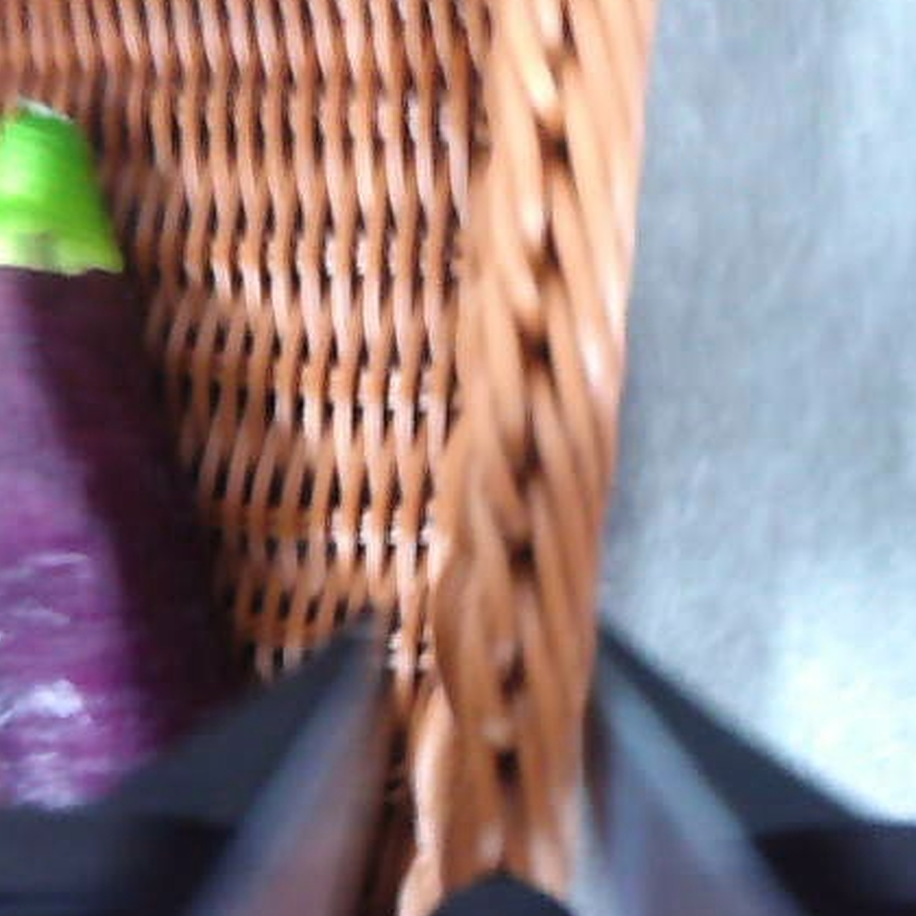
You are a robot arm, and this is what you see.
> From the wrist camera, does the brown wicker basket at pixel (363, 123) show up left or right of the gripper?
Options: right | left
left
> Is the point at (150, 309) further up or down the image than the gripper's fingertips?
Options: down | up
up
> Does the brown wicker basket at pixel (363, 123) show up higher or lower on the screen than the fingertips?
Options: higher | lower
higher
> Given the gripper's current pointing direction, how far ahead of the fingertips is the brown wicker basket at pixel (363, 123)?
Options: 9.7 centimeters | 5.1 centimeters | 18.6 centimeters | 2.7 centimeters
5.1 centimeters
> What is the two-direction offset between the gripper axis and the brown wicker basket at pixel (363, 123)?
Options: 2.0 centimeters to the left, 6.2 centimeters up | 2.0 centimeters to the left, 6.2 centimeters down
2.0 centimeters to the left, 6.2 centimeters up
